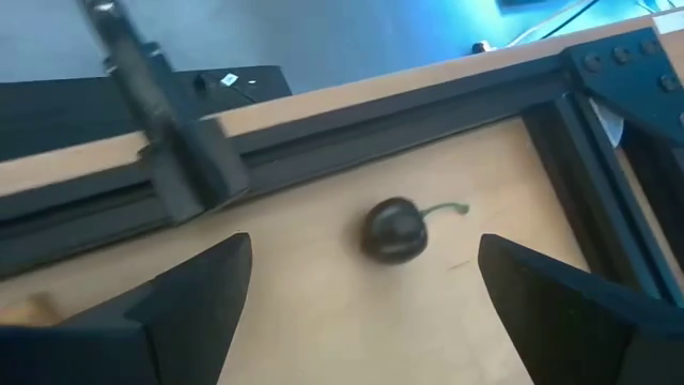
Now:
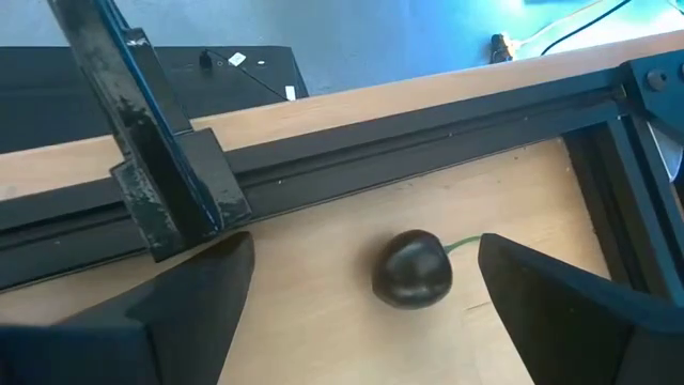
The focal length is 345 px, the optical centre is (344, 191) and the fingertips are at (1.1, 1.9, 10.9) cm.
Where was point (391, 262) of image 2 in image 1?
[375, 224]
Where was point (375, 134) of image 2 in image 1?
[352, 119]
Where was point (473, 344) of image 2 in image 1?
[457, 302]
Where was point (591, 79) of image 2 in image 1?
[537, 65]
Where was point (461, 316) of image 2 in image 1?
[441, 274]
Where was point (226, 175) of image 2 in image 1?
[231, 156]
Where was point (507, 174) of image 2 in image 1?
[472, 150]
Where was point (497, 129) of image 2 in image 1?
[458, 110]
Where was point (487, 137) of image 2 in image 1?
[449, 117]
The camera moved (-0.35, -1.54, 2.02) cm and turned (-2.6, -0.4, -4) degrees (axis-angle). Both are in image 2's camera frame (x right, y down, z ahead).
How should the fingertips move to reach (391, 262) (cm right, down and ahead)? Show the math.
Same point in image 1: (375, 224)
Lens distortion: small
Without the rotation = (375, 224) rotated by (2.6, 0.4, 4) degrees = (375, 210)
Shift in y = 210 - 262 = -52 px
Pixels from centre = 210 - 191 = 19 px
Depth = (focal length * move down - pixels from centre * move ahead) / shift = (345 * (-1.54) - 19 * 2.02) / (-52) = (-531.3 - 38.38) / (-52) = -569.68 / (-52) = 11.0 cm
Right of the camera = (x - centre x) * depth / focal length = (391 - 344) * 11.0 / 345 = 1.5 cm
Down from the camera = (y - centre y) * depth / focal length = (262 - 191) * 11.0 / 345 = 2.3 cm
From the fingertips = (right, down, depth) - fingertips = (1.5, 2.3, 11.0) - (1.1, 1.9, 10.9) = (0.4, 0.4, 0.1) cm
If I closed now, would that point be between the fingertips? yes
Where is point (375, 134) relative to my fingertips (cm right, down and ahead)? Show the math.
Same point in image 1: (352, 119)
Lens distortion: small
Without the rotation = (352, 119) rotated by (2.6, 0.4, 4) degrees = (360, 103)
Shift in y = 103 - 134 = -31 px
Pixels from centre = 103 - 191 = -88 px
Depth = (focal length * move down - pixels from centre * move ahead) / shift = (345 * (-1.54) - (-88) * 2.02) / (-31) = (-531.3 - (-177.76)) / (-31) = -353.54 / (-31) = 11.4 cm
Right of the camera = (x - centre x) * depth / focal length = (375 - 344) * 11.4 / 345 = 1.0 cm
Down from the camera = (y - centre y) * depth / focal length = (134 - 191) * 11.4 / 345 = -1.9 cm
From the fingertips = (right, down, depth) - fingertips = (1.0, -1.9, 11.4) - (1.1, 1.9, 10.9) = (-0.1, -3.8, 0.5) cm
If I closed now, would that point be between the fingertips? no
